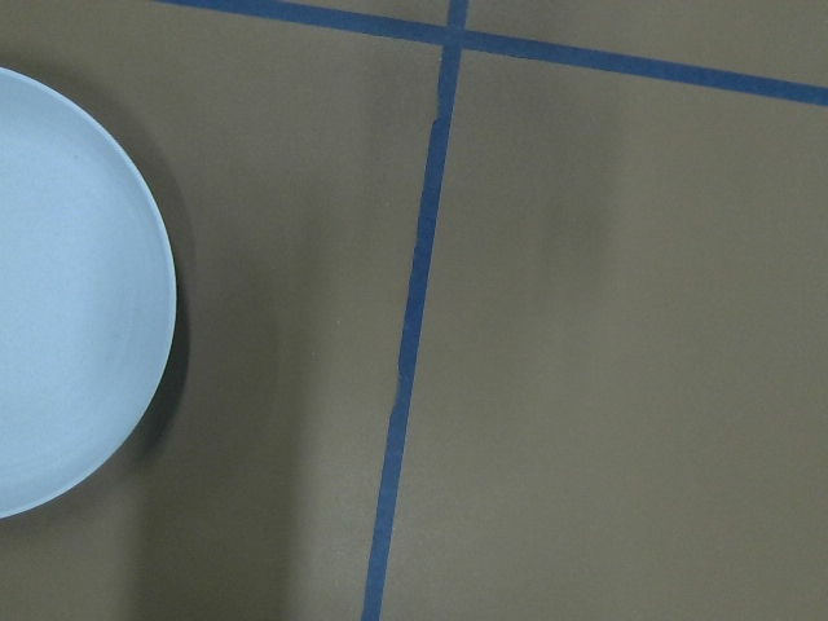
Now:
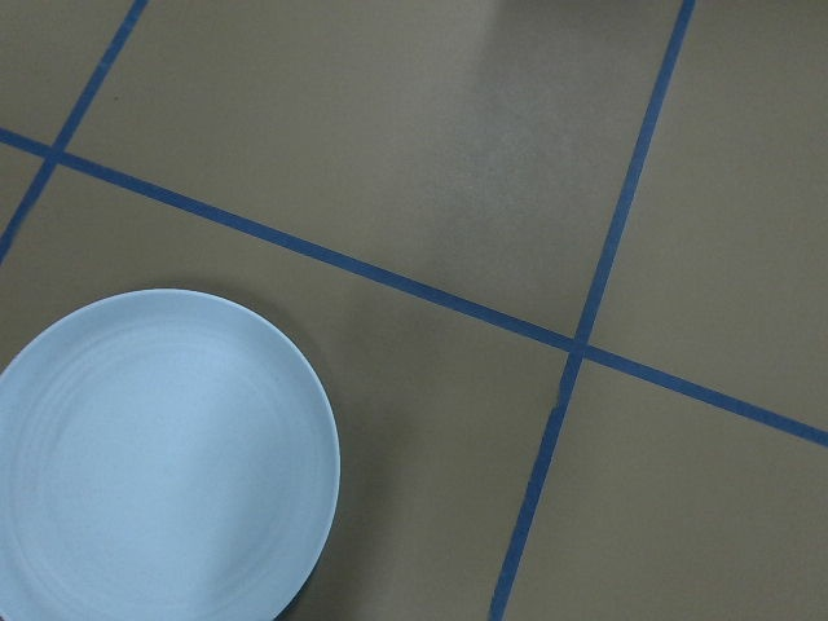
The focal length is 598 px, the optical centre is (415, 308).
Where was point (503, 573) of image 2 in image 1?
[407, 328]
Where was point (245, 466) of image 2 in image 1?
[65, 269]
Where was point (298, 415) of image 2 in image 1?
[108, 193]
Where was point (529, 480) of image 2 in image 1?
[419, 215]
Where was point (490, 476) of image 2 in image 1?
[371, 220]
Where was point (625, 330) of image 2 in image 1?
[512, 0]
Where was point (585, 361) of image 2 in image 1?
[463, 52]
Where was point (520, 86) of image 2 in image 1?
out of view
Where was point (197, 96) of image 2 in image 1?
out of view
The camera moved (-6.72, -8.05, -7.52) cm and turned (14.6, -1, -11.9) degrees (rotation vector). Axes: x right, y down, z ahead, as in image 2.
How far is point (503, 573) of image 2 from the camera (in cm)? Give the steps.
In image 1: (407, 328)
Lens distortion: small
With the camera's turn undone = (407, 328) rotated by (-14.6, 1, 11.9) degrees = (397, 483)
Parallax in x = 397 - 503 = -106 px
Pixels from centre = 397 - 415 = -18 px
Depth = (focal length × move right - pixels from centre × move ahead) / parallax = (598 × (-6.72) - (-18) × (-7.52)) / (-106) = (-4018.56 - 135.36) / (-106) = -4153.92 / (-106) = 39.2 cm
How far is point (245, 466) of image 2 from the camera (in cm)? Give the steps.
In image 1: (65, 269)
Lens distortion: small
With the camera's turn undone = (65, 269) rotated by (-14.6, 1, 11.9) degrees = (78, 351)
Parallax in x = 78 - 245 = -167 px
Pixels from centre = 78 - 415 = -337 px
Depth = (focal length × move right - pixels from centre × move ahead) / parallax = (598 × (-6.72) - (-337) × (-7.52)) / (-167) = (-4018.56 - 2534.24) / (-167) = -6552.8 / (-167) = 39.2 cm
